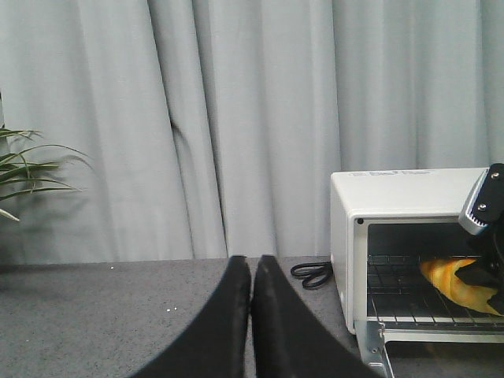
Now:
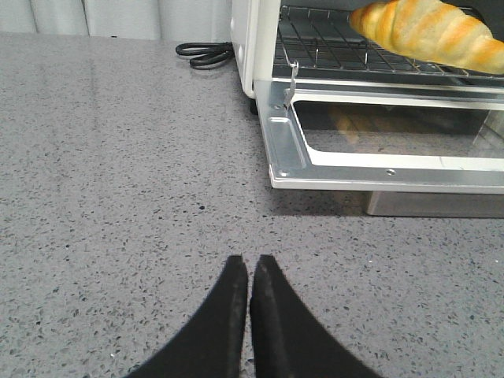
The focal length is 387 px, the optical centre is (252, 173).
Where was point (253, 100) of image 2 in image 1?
[355, 336]
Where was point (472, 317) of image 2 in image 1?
out of view
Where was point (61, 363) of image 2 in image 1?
out of view
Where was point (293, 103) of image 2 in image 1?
[385, 344]
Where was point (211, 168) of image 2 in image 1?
out of view
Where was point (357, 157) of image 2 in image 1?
out of view
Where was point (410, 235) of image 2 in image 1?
out of view
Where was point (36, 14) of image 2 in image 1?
[194, 247]
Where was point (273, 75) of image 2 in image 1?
[368, 315]
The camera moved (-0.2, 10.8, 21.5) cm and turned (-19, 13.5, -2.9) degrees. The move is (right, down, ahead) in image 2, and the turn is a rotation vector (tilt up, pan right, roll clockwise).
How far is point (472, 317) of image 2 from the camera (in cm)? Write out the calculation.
In image 1: out of view, so can't triangulate
Depth ≈ 21.9 cm
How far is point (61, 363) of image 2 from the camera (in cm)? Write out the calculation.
In image 1: out of view, so can't triangulate
Depth ≈ 18.0 cm
